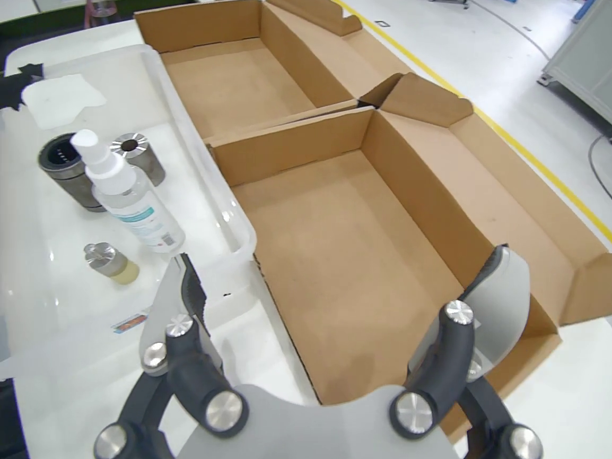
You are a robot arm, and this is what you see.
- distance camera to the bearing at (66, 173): 0.22 meters
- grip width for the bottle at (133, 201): 0.04 meters
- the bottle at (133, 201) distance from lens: 0.19 meters
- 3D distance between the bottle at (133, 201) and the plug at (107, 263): 0.07 meters
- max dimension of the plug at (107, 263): 0.05 meters
